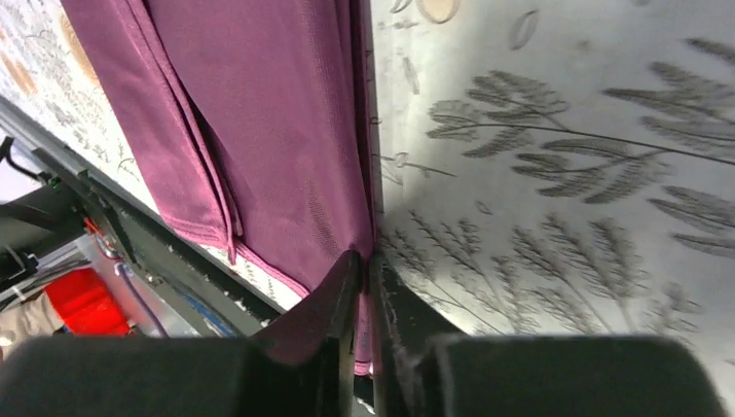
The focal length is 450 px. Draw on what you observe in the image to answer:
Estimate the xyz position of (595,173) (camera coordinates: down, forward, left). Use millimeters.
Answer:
(-7, 85, -44)

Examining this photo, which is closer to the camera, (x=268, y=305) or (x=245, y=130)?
(x=245, y=130)

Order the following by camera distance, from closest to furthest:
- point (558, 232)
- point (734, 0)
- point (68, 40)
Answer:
point (734, 0), point (558, 232), point (68, 40)

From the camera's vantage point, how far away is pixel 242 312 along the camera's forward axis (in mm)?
298

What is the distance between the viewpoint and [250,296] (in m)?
0.284

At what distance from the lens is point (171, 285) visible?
39.2cm

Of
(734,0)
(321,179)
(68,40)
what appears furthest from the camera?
(68,40)

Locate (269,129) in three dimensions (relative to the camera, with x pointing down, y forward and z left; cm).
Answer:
(-2.6, 14.8, 3.3)

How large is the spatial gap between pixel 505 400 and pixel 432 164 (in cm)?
8.3

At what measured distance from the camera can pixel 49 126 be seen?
400mm

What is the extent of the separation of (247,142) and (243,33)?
0.043m

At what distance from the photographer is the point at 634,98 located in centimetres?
7.4

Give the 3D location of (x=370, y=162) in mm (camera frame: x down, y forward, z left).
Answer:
(-13, 128, -1)

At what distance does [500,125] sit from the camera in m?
0.094

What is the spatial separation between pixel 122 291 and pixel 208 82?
657 mm

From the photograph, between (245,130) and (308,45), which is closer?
(308,45)

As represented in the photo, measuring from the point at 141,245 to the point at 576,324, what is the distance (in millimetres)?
384

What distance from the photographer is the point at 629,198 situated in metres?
0.083

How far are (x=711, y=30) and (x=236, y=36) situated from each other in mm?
116

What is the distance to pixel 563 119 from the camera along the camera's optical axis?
3.30 inches

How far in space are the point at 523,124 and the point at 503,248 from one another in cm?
3.5

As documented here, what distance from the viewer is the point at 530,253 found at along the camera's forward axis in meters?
0.107

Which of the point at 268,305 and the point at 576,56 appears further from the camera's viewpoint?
the point at 268,305
